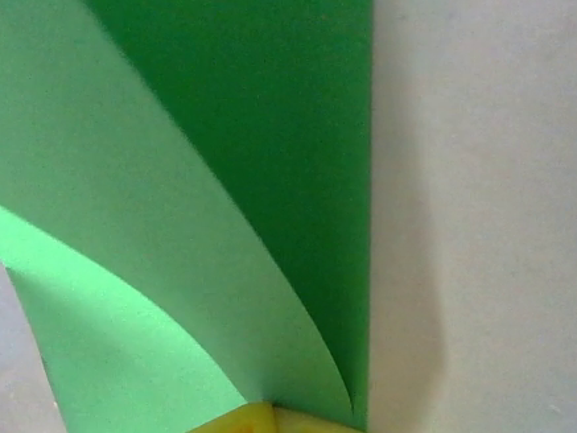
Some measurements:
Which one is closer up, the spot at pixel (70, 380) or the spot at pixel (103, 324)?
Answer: the spot at pixel (103, 324)
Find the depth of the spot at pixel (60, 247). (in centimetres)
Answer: roughly 10.2 cm
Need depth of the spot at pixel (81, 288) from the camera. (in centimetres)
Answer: roughly 10.5 cm
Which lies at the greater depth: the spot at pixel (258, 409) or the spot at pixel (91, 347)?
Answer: the spot at pixel (91, 347)
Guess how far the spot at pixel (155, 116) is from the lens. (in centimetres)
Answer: roughly 7.1 cm
